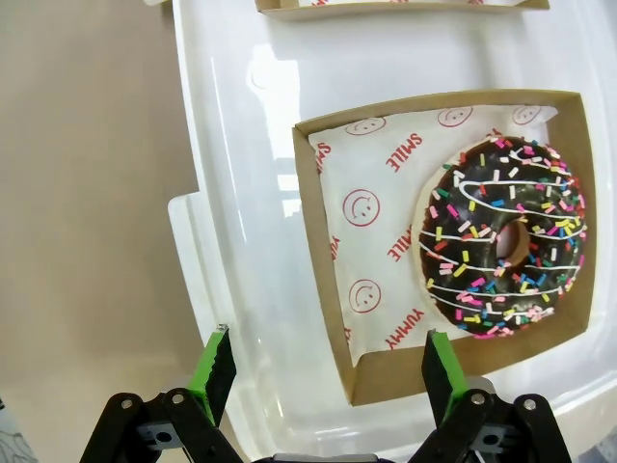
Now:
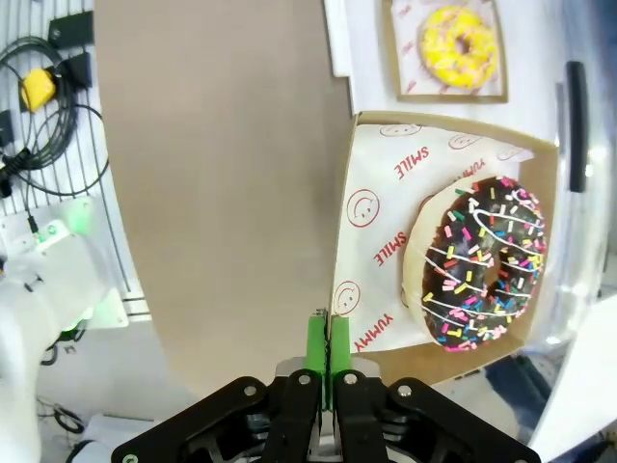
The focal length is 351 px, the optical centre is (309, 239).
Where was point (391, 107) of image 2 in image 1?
[279, 42]
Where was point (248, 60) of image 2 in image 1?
[47, 29]
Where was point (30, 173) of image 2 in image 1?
out of view
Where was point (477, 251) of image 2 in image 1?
moved
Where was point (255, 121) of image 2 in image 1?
[49, 121]
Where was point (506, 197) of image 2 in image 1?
moved
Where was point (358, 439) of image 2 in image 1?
on the gripper
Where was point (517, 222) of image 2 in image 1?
moved
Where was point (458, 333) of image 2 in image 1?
moved
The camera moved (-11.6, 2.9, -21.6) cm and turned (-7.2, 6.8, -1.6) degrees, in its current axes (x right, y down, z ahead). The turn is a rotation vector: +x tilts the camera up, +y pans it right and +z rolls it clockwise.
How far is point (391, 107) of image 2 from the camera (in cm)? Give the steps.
Same point in image 1: (279, 42)
Lens distortion: too large to triangulate
Depth ≈ 34.8 cm
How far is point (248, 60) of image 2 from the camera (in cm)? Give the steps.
Same point in image 1: (47, 29)
Lens distortion: too large to triangulate
Depth ≈ 32.5 cm
